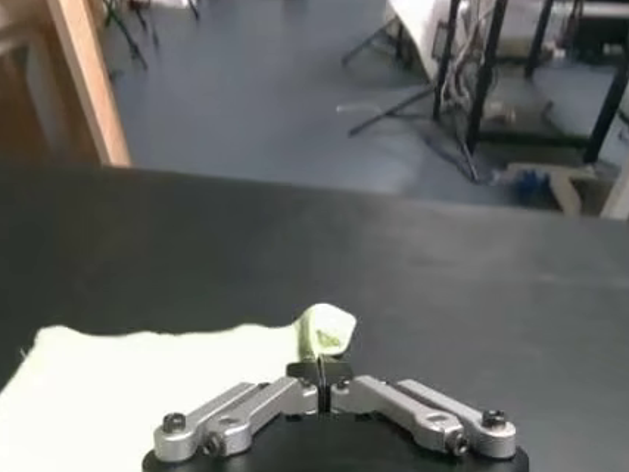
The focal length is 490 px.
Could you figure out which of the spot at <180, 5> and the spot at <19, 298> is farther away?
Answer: The spot at <180, 5>
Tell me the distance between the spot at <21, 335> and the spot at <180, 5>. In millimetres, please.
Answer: Approximately 4590 millimeters
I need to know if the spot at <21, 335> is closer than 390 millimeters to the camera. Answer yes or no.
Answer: Yes
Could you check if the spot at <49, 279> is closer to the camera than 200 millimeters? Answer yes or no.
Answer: No
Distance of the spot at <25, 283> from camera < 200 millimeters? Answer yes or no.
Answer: No
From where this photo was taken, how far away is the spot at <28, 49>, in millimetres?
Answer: Approximately 912 millimeters
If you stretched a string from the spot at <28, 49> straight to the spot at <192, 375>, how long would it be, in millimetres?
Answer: Approximately 933 millimeters
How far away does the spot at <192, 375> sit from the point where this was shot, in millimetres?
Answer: Approximately 239 millimeters
